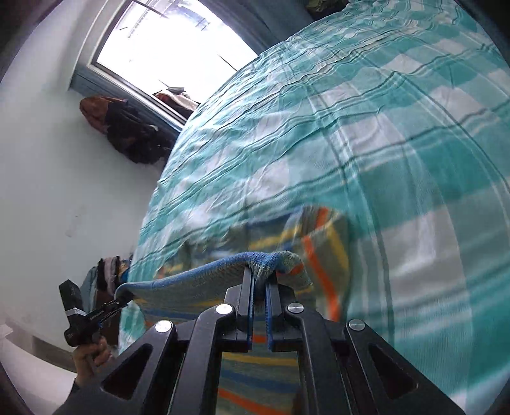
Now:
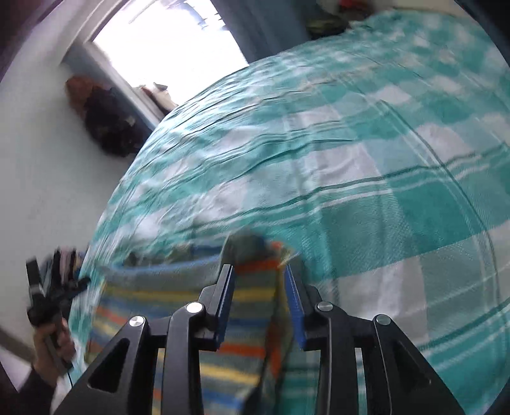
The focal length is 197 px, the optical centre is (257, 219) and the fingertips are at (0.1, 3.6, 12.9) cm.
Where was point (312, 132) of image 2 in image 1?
[337, 109]
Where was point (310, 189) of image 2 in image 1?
[346, 159]
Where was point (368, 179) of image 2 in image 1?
[394, 143]
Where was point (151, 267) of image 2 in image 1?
[206, 252]
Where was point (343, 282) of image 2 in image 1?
[385, 233]
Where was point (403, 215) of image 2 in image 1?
[428, 172]
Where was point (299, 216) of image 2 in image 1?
[340, 183]
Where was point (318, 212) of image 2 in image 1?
[356, 177]
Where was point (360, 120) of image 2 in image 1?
[378, 92]
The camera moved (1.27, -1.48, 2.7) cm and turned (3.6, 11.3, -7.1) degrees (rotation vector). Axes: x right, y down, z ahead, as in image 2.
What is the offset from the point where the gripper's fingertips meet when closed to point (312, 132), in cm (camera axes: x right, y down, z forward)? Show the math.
In image 1: (337, 109)
Lens distortion: too large to triangulate
Depth by eye ≈ 27.1 cm
Right of the camera ≈ 8.4 cm
Down from the camera ≈ -13.4 cm
From the fingertips = (right, down, depth) - fingertips = (8.4, -13.4, 27.1) - (0.1, 3.6, 12.9) = (8.3, -17.0, 14.2) cm
Would the fingertips close on that exact spot? no
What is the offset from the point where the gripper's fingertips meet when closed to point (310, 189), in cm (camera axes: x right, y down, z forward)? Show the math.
In image 1: (346, 159)
Lens distortion: too large to triangulate
Depth by eye ≈ 20.7 cm
Right of the camera ≈ 5.8 cm
Down from the camera ≈ -3.2 cm
From the fingertips = (right, down, depth) - fingertips = (5.8, -3.2, 20.7) - (0.1, 3.6, 12.9) = (5.7, -6.8, 7.8) cm
Would the fingertips close on that exact spot? no
